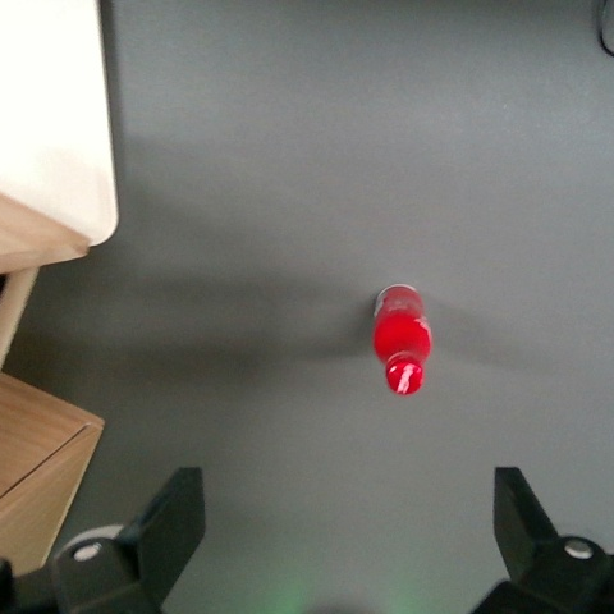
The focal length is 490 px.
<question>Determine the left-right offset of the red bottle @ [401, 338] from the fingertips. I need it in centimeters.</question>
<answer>3.0 cm to the right to line up with the red bottle @ [401, 338].</answer>
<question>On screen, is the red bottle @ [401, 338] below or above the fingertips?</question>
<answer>In the picture, the red bottle @ [401, 338] is above the fingertips.</answer>
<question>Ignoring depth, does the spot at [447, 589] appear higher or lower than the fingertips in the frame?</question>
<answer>In the frame, the spot at [447, 589] appears lower than the fingertips.</answer>
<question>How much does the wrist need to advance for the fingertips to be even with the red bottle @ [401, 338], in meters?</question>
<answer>Still 0.254 m.</answer>
